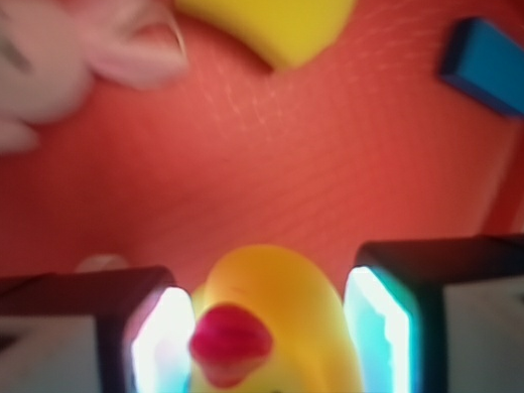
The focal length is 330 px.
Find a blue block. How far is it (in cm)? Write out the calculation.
Position in the image: (487, 66)
Edges: (479, 101), (514, 41)
Size in pixels = sqrt((514 - 479)^2 + (101 - 41)^2) = 69 px
Physical size: about 3.2 cm
Distance from the camera = focal length * physical size / size in pixels = 330 * 3.2 / 69 = 15.3 cm
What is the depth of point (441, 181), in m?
0.17
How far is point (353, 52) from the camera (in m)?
0.14
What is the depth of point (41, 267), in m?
0.12
